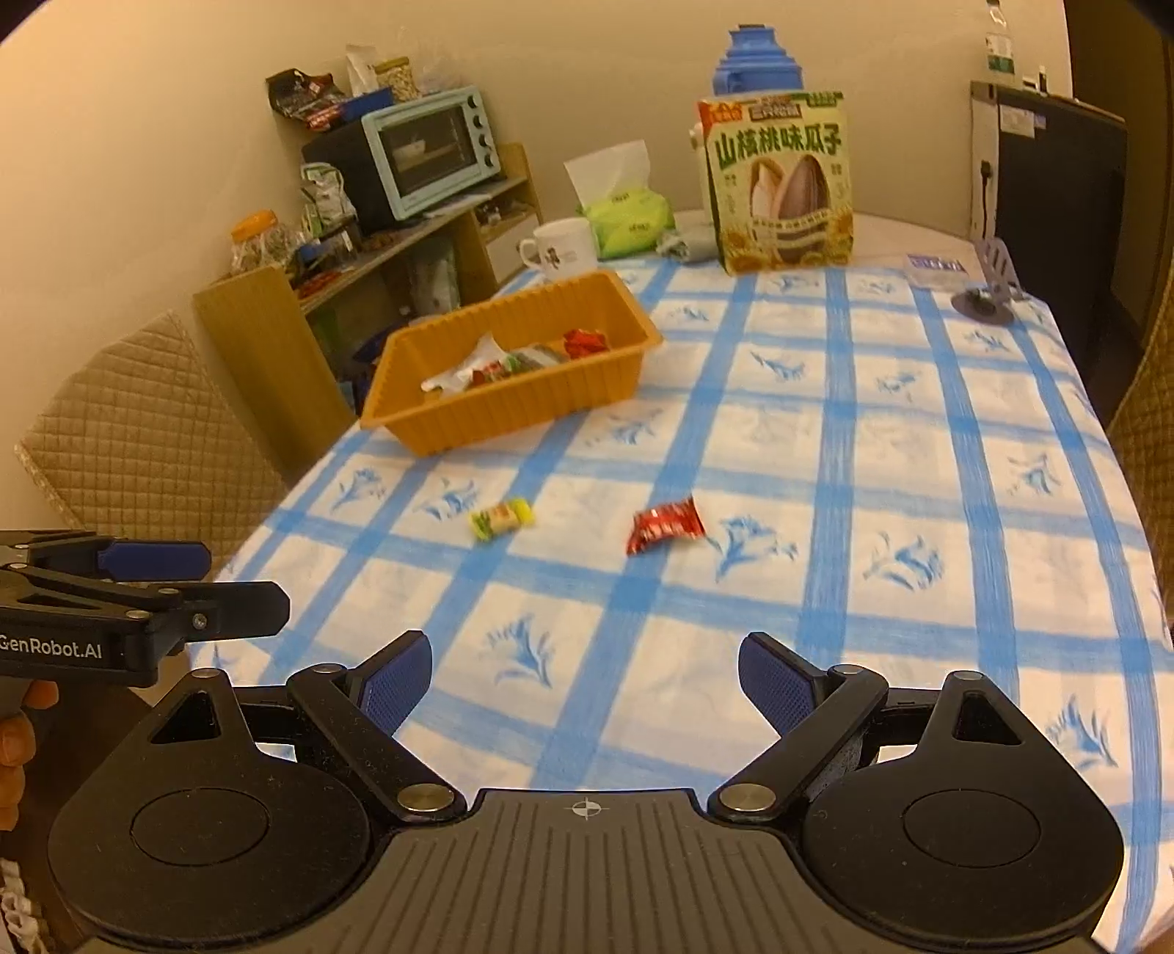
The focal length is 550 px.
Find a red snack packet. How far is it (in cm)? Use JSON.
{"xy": [664, 525], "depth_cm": 36.6}
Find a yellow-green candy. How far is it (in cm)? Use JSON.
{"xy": [501, 517], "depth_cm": 41.0}
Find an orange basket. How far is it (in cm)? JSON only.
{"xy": [412, 352], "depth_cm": 60.4}
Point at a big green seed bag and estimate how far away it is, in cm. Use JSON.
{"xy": [781, 183], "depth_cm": 57.5}
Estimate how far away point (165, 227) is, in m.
0.843
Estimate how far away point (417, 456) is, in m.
0.512
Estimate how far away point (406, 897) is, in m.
0.041
